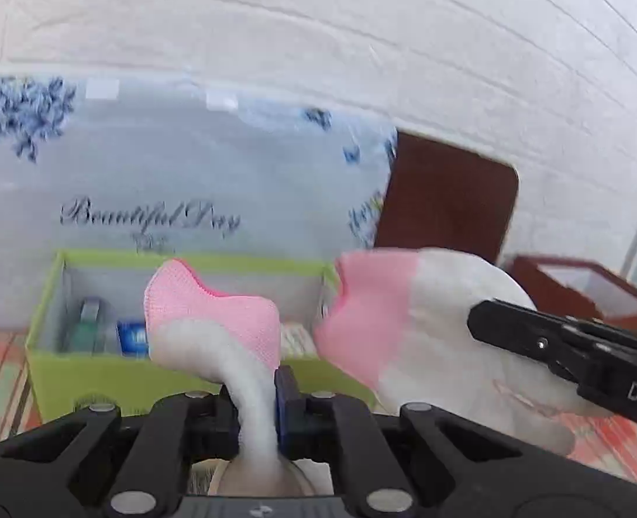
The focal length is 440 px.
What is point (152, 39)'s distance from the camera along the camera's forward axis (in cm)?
33.6

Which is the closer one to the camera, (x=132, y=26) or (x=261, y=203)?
(x=132, y=26)

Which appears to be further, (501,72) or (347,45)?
(501,72)

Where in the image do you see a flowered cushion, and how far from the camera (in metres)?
(148, 178), 0.367 metres

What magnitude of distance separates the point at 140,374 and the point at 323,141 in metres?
0.273

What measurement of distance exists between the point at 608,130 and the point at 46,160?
31.56 inches

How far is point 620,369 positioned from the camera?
13.9cm

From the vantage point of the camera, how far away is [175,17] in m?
0.335

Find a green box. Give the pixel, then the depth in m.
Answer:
[68, 376], 0.248 m

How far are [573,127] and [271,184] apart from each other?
1.597 ft

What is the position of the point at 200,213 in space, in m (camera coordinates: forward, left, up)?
(0.399, 0.111, 0.044)

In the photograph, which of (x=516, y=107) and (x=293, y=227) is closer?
(x=293, y=227)

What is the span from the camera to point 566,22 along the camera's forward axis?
484 mm

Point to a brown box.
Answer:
[587, 289]

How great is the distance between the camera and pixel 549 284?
543mm

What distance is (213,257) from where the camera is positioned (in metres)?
0.419

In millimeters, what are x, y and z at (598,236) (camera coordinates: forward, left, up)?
(707, -538, 45)

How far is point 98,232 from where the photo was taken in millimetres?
369

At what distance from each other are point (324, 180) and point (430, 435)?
368 mm

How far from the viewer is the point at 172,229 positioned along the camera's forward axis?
15.56 inches
